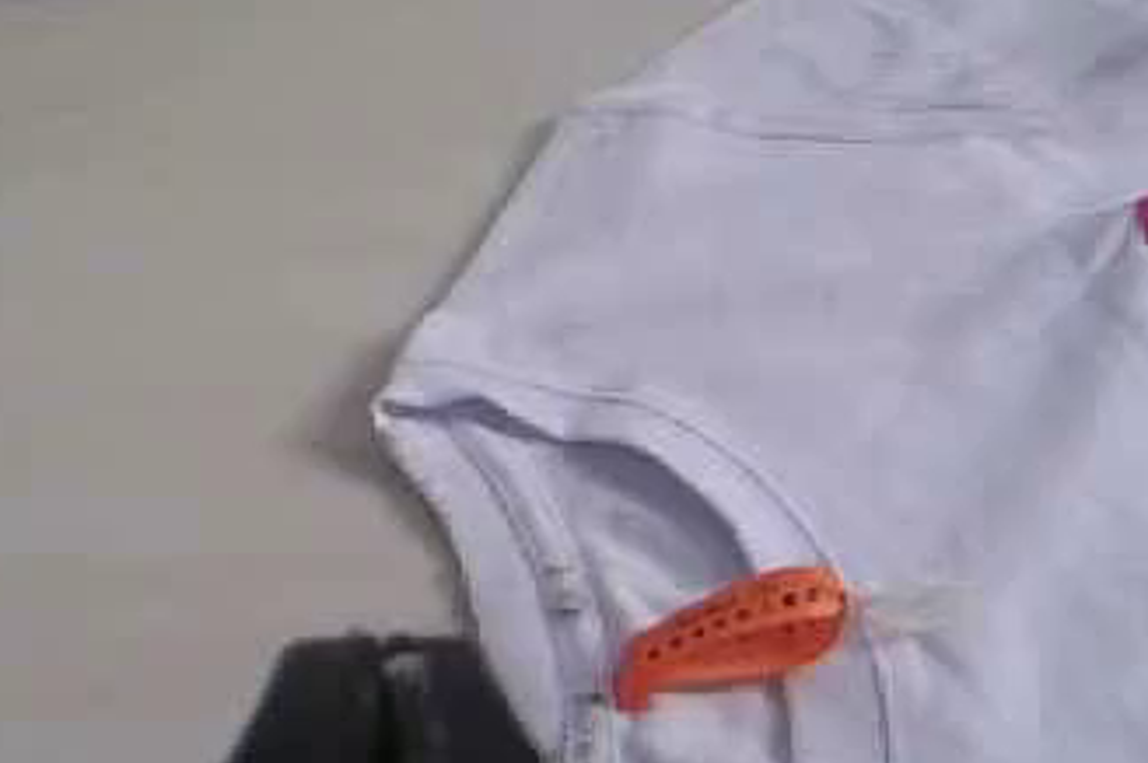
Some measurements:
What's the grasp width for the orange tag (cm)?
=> 1.9cm
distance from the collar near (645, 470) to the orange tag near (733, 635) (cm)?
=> 6.8cm
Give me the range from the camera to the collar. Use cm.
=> 40.7cm
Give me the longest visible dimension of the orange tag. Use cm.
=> 5.2cm
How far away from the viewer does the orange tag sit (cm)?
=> 34.5cm
